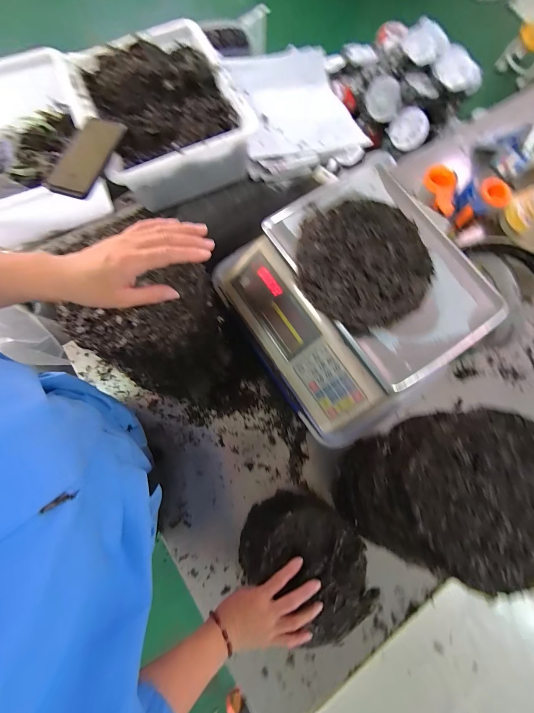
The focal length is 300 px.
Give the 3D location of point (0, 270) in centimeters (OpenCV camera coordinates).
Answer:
(-25.2, -8.1, 28.0)

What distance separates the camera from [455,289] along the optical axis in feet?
1.42

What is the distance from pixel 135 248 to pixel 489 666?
0.98m

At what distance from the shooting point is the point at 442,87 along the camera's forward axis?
4.058 ft

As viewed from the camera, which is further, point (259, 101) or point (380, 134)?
point (380, 134)

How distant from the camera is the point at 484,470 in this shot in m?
0.34

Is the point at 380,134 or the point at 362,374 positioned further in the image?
the point at 380,134

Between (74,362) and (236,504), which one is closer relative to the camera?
(236,504)

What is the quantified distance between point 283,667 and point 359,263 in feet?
2.39

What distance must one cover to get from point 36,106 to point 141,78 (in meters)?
0.26

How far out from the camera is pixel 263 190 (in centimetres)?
66.7

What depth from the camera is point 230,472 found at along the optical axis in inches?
24.91

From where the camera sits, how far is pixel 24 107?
63.8 centimetres

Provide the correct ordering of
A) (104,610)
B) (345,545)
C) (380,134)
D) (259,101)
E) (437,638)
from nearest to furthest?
1. (104,610)
2. (345,545)
3. (437,638)
4. (259,101)
5. (380,134)

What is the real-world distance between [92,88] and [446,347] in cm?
80.4

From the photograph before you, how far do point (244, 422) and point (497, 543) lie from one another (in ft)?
1.50

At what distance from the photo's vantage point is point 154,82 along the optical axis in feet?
1.92

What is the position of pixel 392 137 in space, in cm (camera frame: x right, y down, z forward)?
(57.6, -100.5, 136.0)

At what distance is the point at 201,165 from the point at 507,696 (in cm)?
118.6

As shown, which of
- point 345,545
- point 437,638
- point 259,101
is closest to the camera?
point 345,545

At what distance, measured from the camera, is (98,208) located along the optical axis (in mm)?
547

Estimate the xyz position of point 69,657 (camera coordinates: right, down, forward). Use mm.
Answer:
(-131, 199, 195)

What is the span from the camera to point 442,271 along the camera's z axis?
432 mm
